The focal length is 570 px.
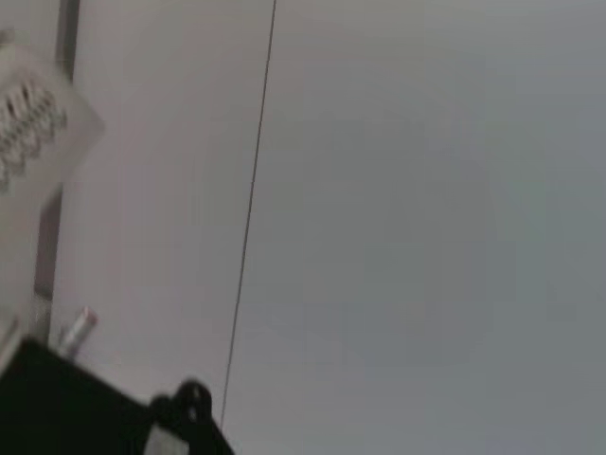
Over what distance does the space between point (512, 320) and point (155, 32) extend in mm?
420

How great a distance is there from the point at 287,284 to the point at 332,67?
196 mm

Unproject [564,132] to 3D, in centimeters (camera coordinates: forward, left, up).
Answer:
(40.1, -17.7, 6.7)

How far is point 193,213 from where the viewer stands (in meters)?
0.572

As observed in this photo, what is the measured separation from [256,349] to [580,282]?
11.33 inches

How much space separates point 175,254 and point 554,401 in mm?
366

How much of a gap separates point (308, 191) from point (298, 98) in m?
0.082

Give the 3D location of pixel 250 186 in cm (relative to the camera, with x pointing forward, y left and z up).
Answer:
(54.5, 5.6, 4.1)

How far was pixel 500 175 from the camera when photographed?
0.419 m

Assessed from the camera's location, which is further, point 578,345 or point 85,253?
point 85,253

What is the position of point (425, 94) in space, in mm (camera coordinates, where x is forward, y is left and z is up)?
(431, -87, 101)

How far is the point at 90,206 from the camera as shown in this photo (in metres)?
0.623

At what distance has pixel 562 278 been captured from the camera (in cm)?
41.3

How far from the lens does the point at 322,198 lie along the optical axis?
1.649ft

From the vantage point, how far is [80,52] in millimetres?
611

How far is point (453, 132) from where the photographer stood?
1.390ft

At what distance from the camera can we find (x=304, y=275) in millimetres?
515

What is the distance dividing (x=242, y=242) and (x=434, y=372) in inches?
8.58

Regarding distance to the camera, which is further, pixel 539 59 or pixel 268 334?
pixel 268 334

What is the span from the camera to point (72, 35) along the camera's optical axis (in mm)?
611
